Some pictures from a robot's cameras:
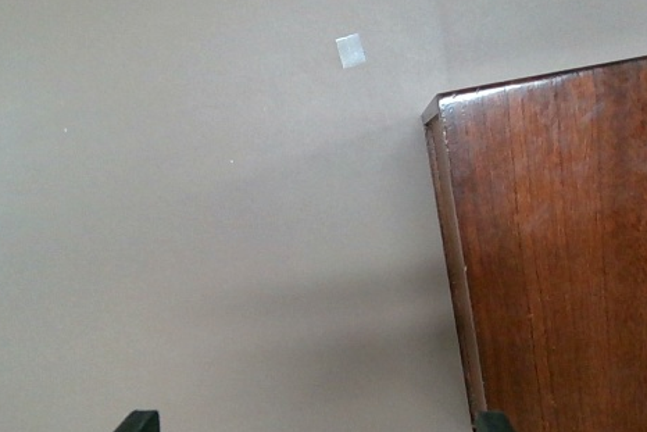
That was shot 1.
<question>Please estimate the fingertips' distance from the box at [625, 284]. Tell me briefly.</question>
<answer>25.8 centimeters, roughly.</answer>
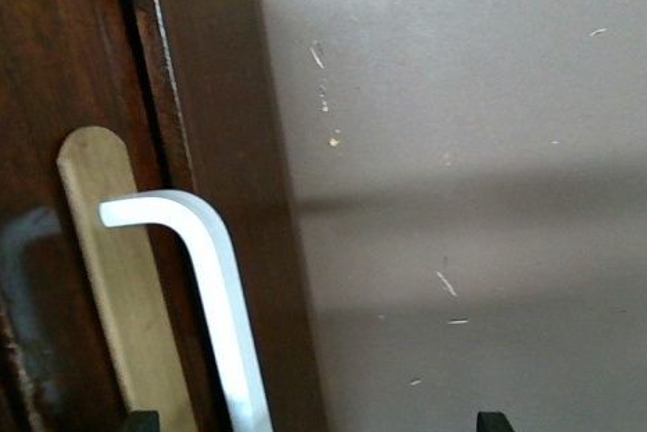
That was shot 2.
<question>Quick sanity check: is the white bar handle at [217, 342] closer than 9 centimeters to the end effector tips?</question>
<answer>yes</answer>
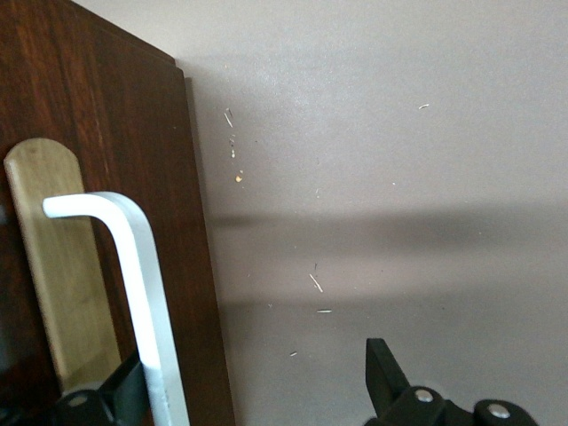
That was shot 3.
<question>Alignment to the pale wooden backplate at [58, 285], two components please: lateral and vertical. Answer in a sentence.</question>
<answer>Move the gripper 7.4 centimeters left and 4.0 centimeters up.</answer>
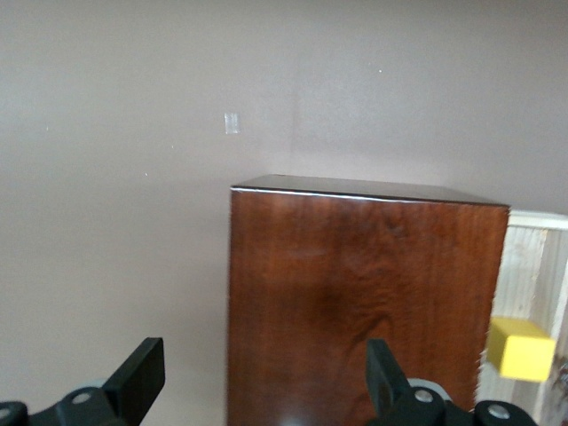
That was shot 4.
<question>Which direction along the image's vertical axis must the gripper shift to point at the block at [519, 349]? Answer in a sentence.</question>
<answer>Go down.</answer>
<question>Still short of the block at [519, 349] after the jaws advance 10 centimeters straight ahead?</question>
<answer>yes</answer>
